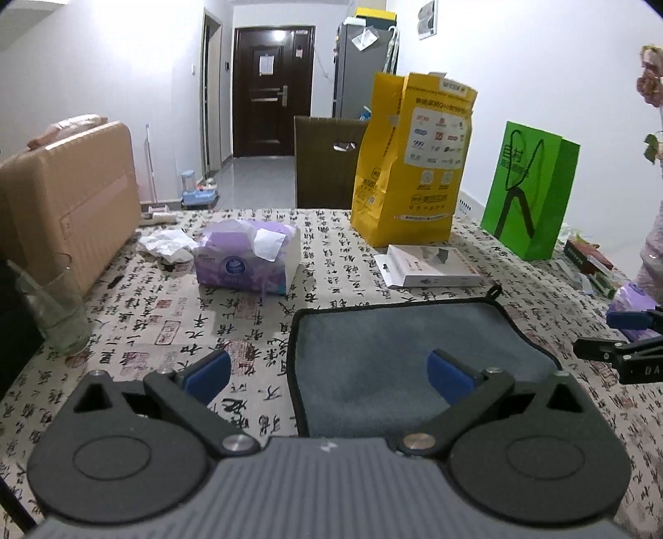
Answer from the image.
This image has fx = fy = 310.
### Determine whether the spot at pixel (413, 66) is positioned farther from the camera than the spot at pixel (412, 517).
Yes.

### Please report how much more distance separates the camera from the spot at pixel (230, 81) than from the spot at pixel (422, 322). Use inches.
Roughly 130.1 inches.

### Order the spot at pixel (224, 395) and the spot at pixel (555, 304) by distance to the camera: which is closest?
The spot at pixel (224, 395).

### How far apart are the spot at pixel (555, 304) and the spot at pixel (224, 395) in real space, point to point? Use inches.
Roughly 19.9 inches.

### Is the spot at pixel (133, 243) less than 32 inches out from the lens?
Yes.

